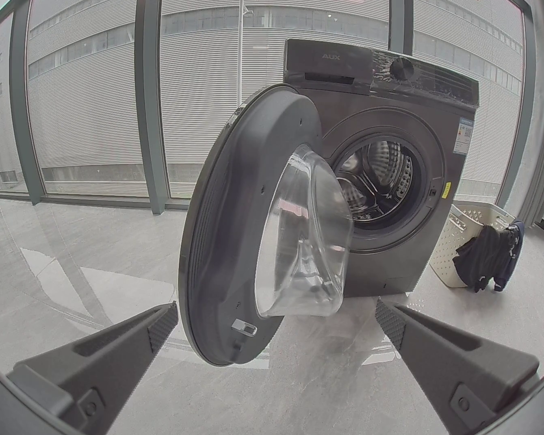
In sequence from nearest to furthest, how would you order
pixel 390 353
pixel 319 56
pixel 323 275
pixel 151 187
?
pixel 323 275, pixel 319 56, pixel 390 353, pixel 151 187

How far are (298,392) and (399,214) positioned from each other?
0.62 metres

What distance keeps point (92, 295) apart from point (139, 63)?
119.4 centimetres

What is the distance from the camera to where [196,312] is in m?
0.18

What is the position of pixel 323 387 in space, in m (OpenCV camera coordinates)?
(0.143, 0.485, 0.500)

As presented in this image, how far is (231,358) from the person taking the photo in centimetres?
22.2

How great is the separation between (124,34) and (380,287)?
194.2 cm

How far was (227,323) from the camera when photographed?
0.20 metres

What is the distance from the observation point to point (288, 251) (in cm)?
24.7

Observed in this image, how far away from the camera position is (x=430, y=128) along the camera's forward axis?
1.524 ft

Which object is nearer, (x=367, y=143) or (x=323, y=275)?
(x=323, y=275)

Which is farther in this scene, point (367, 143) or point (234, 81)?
point (234, 81)

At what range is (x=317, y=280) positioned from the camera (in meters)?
0.25

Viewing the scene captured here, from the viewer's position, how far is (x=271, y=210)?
0.23 meters

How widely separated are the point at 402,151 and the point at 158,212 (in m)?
1.40

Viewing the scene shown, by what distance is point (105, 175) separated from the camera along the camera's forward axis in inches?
52.81

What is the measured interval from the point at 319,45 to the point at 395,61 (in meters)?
0.19

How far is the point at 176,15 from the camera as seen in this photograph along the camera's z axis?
2.792ft

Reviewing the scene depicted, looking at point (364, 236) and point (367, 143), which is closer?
point (367, 143)

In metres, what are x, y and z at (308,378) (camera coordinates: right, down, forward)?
(0.104, 0.468, 0.527)

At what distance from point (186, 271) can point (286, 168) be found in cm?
15.9

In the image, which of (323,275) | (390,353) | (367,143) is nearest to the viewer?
(323,275)

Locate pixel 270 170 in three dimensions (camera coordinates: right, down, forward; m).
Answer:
(-0.001, -0.046, 0.206)
